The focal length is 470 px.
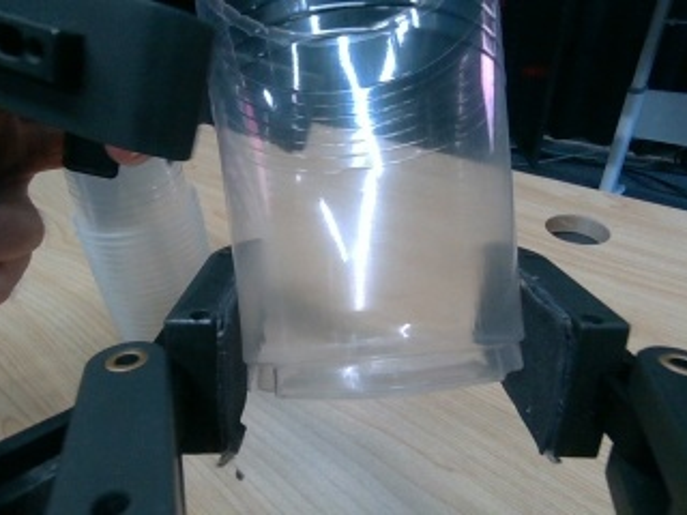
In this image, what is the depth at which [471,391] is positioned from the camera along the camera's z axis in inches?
10.29

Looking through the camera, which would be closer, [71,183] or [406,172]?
[406,172]

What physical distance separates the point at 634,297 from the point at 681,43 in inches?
61.79

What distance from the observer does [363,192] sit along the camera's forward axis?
0.239 feet

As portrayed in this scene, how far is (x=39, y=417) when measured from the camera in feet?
0.827

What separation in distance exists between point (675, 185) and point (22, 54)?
2092 mm

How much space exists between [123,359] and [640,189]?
1.987 meters

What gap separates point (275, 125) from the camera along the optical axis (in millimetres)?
72

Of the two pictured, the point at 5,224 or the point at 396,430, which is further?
the point at 396,430

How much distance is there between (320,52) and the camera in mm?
71

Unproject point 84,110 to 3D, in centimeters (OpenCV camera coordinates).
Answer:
(-4.2, -2.4, 7.4)

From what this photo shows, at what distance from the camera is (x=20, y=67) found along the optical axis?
72 mm

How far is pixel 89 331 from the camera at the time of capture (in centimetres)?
31.1

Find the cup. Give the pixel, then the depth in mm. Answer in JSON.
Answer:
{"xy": [370, 215], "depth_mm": 73}

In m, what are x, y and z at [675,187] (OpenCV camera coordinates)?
(1.189, -0.250, 1.709)

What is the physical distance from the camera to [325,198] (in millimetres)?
73

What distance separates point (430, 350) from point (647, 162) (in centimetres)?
214.1

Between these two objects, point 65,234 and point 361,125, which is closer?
point 361,125
